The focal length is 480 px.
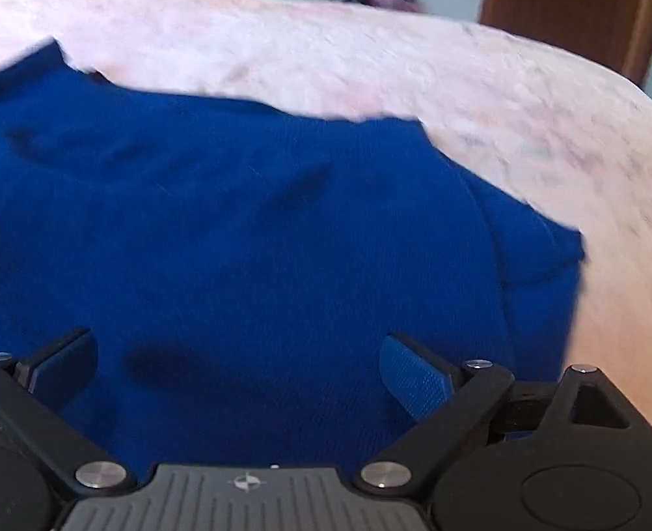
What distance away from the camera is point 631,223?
0.952ft

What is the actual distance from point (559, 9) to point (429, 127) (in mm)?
2199

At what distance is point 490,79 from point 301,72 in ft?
0.679

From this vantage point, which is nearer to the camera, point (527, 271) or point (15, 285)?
point (15, 285)

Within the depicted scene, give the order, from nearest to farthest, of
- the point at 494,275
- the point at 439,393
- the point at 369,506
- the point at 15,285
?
the point at 369,506 → the point at 439,393 → the point at 15,285 → the point at 494,275

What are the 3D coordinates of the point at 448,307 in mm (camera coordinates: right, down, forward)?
(50, 18, 193)

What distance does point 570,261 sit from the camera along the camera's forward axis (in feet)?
0.743

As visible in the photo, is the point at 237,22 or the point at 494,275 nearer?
the point at 494,275

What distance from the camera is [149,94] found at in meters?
0.323

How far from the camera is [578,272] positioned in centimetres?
22.3

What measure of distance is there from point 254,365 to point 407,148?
16.8cm

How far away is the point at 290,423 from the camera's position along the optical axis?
0.497ft

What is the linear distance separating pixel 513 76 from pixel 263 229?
1.374 feet

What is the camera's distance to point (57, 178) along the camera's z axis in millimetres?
200

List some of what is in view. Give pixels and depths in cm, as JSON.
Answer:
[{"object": "sweater", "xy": [187, 227], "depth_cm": 19.8}]

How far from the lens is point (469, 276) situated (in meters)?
0.206

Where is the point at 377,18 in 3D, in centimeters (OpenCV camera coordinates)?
(8.1, -33.4, 60.7)

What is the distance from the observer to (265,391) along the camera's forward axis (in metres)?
0.158
